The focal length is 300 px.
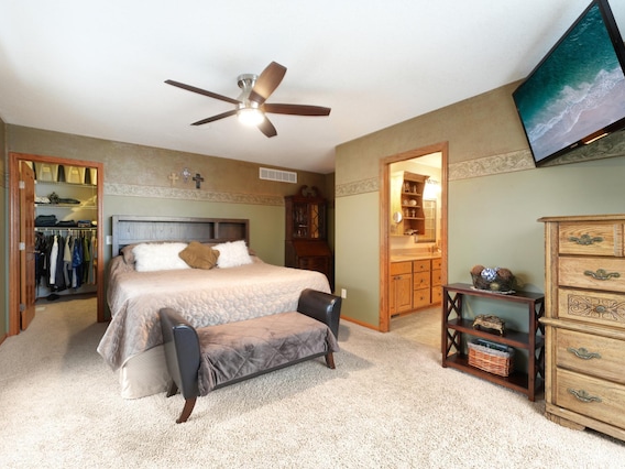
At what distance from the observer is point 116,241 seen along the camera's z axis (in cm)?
394

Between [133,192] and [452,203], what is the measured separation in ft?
13.4

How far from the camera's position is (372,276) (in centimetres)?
388

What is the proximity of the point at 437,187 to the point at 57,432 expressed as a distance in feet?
19.3

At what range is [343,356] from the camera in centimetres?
296

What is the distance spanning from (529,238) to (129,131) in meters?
4.43

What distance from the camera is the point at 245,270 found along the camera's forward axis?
3.59 metres

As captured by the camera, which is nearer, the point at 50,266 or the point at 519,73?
the point at 519,73

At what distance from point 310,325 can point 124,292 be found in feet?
5.16

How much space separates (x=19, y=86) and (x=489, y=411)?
14.8 feet

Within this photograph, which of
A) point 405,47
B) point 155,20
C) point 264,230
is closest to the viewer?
point 155,20

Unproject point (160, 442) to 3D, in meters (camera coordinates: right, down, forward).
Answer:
(-0.89, 1.21, 1.70)

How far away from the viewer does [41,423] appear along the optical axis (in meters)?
1.81

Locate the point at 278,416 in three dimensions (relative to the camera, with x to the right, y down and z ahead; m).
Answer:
(-0.23, 1.20, 1.97)

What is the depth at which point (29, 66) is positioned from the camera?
2.19m

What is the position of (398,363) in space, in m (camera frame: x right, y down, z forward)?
(0.79, 1.20, 2.83)

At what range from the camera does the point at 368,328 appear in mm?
3869

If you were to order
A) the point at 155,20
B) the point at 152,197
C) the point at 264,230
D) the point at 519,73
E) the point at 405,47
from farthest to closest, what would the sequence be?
the point at 264,230 > the point at 152,197 > the point at 519,73 > the point at 405,47 > the point at 155,20

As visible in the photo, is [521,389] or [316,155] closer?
[521,389]

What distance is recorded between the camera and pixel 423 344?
335 cm

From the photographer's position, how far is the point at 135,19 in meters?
1.74

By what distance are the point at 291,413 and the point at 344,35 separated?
8.27 feet

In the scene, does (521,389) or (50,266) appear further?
(50,266)
